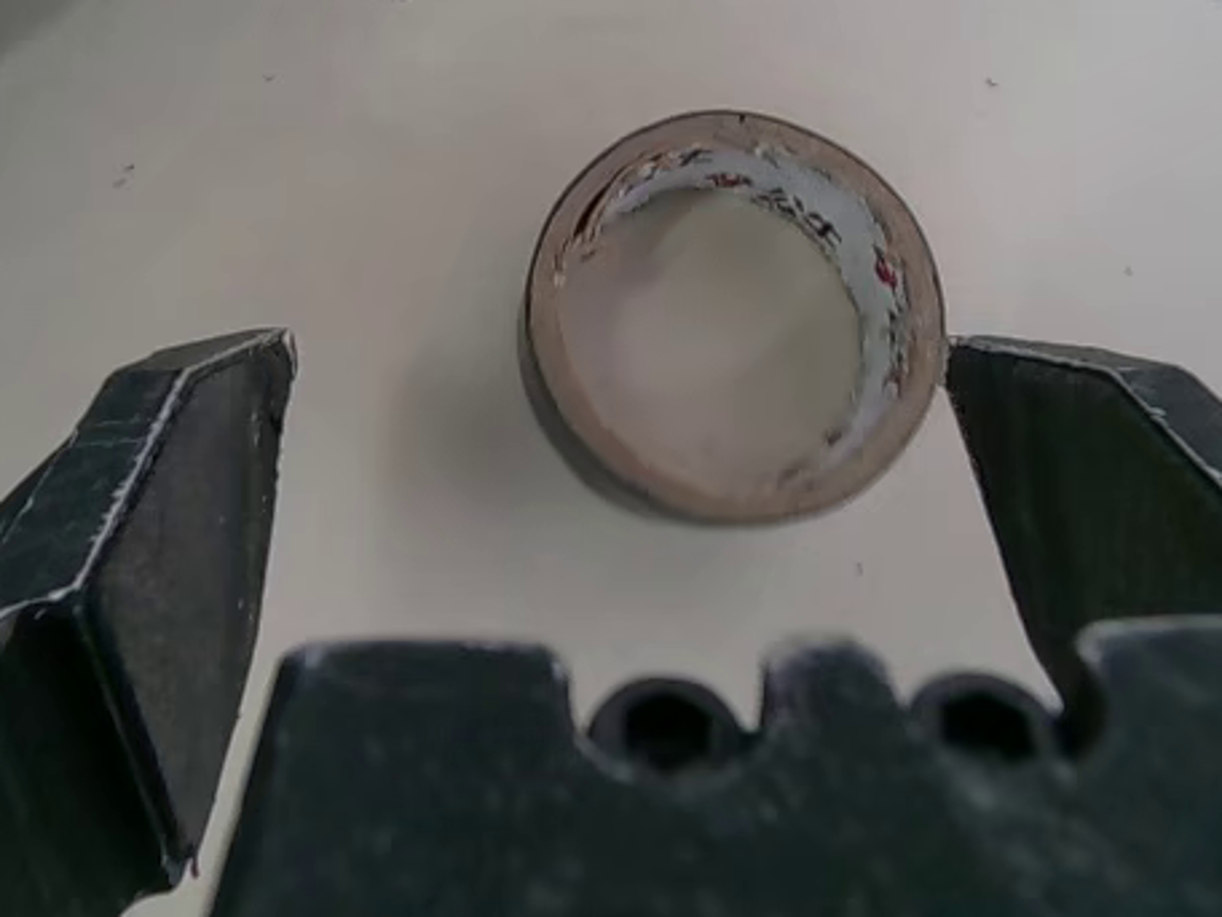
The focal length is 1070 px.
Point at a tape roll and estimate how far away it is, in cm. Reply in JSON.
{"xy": [757, 159], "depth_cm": 14.0}
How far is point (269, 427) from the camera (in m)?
0.099
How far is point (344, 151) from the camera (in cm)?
14.7
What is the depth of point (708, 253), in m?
0.147
